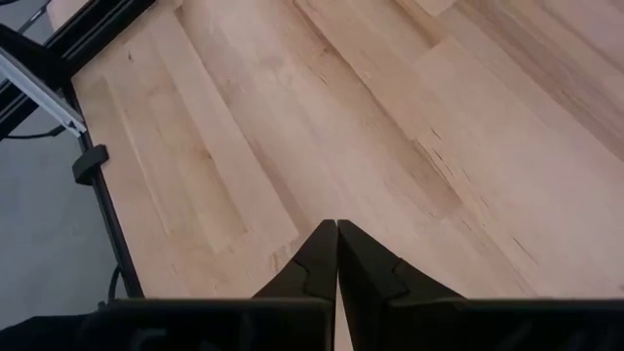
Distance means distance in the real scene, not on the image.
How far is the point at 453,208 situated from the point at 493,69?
0.441 ft

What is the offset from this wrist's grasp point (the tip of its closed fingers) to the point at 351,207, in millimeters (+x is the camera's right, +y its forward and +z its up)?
(29, 193, -10)

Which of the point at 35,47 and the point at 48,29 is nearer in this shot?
the point at 35,47

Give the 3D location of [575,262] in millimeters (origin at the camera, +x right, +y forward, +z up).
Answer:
(202, 238, -65)

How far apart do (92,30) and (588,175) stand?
2.066ft

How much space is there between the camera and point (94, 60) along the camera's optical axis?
47.7 cm

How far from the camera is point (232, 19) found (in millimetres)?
405

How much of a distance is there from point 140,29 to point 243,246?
1.189ft

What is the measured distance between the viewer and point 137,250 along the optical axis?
37.1cm

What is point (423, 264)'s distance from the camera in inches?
10.66

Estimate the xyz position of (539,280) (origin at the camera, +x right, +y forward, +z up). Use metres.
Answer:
(0.178, 0.242, -0.080)

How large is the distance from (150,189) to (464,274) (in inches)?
13.91

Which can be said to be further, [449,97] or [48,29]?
[48,29]

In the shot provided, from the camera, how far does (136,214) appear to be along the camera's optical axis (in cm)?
38.4

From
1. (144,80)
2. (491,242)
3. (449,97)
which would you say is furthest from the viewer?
(144,80)

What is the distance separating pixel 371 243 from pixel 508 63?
28.5cm

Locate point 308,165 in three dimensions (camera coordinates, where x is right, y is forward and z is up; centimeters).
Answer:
(-0.1, 32.6, 1.3)

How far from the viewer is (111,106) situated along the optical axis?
44.2 centimetres

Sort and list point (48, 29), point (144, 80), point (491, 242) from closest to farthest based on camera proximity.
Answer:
point (491, 242) → point (144, 80) → point (48, 29)

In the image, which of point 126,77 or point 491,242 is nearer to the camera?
point 491,242

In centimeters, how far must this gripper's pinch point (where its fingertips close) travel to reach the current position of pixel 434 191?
20.0

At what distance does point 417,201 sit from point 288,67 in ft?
0.676

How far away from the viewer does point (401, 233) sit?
282mm

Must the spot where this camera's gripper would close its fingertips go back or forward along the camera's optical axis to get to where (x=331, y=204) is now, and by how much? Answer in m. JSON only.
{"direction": "forward", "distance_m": 0.200}

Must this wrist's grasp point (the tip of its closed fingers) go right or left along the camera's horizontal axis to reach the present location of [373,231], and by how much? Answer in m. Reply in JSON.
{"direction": "right", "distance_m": 0.048}

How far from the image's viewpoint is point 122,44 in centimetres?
46.5

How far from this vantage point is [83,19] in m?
0.474
